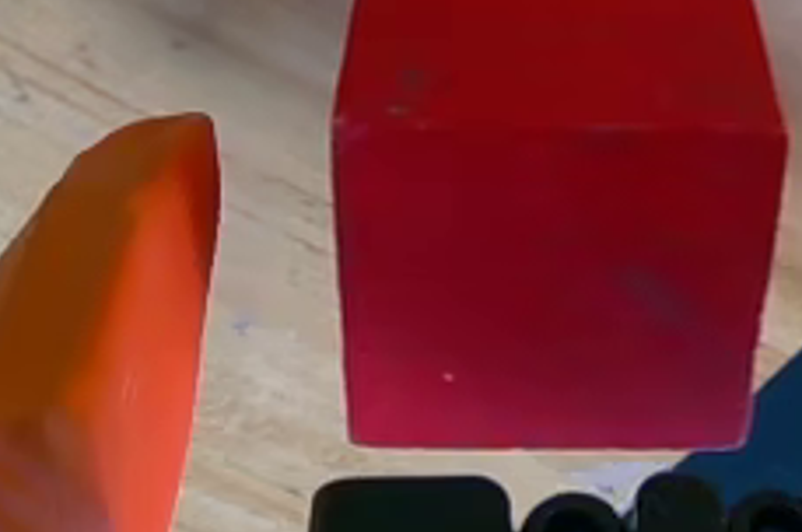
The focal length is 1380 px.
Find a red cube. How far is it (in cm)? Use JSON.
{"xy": [558, 141], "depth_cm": 10.7}
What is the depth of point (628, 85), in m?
0.11
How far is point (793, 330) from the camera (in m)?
0.18
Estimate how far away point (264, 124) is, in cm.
16.7
